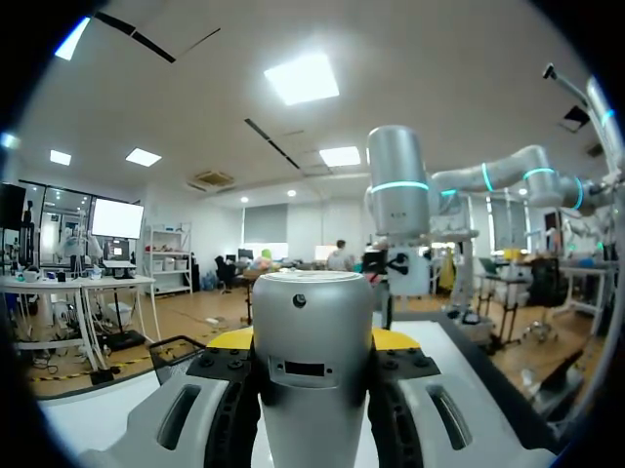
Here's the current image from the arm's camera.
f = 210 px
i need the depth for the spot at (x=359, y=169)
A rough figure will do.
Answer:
About 382 cm
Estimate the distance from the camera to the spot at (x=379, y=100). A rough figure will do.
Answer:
About 185 cm
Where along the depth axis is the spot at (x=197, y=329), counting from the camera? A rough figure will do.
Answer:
About 221 cm
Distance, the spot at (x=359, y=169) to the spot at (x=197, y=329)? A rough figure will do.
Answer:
About 386 cm
